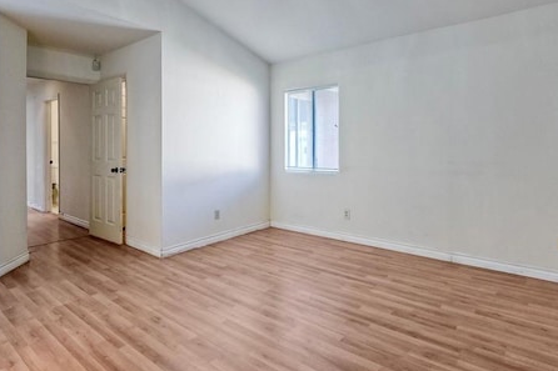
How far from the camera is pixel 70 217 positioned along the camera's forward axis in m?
5.26

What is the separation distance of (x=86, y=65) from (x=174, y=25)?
1457 mm

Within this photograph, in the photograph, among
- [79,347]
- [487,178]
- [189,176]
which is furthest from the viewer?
[189,176]

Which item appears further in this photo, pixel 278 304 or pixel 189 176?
pixel 189 176

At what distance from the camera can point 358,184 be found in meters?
4.16

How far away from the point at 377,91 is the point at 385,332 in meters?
2.64

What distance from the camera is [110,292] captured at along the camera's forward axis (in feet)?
9.09

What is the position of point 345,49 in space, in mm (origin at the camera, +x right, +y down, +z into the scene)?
(803, -1659, 4103)

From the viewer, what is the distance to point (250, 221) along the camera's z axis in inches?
188

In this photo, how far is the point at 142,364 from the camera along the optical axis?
6.18 ft

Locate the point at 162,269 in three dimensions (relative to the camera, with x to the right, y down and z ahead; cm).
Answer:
(-113, 79, 332)

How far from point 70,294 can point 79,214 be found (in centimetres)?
273

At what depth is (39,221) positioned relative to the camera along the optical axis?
5.33 m

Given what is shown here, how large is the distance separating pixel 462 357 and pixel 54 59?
15.7 ft

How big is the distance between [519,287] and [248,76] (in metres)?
3.68

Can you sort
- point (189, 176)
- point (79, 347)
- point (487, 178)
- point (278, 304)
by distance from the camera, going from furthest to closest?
point (189, 176) > point (487, 178) > point (278, 304) > point (79, 347)

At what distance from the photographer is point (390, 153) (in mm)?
3881

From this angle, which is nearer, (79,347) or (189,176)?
(79,347)

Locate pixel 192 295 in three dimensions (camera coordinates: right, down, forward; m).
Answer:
(-0.69, 0.86, 2.75)

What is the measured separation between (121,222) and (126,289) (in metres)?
1.44

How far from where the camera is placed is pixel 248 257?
12.1ft

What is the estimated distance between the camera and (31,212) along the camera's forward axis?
603 centimetres

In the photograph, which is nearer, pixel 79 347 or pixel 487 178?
pixel 79 347
